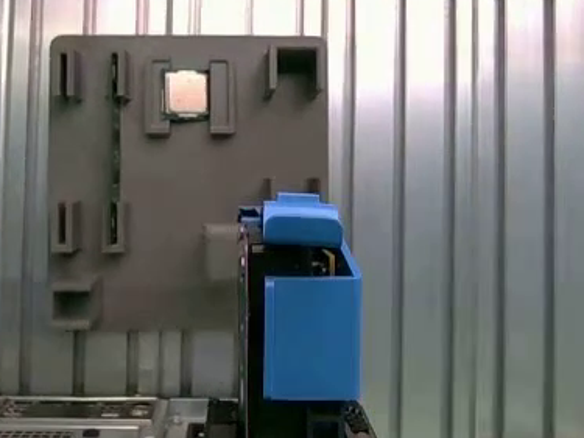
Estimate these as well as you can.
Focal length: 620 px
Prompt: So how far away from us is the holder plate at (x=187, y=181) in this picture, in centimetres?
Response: 44.8

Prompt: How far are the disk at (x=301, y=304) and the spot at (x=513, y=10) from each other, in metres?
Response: 0.430

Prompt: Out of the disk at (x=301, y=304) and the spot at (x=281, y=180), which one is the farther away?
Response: spot at (x=281, y=180)

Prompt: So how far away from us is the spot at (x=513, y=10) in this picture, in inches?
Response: 18.9

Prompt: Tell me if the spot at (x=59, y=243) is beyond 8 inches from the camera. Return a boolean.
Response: True

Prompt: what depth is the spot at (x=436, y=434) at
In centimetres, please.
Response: 48.9

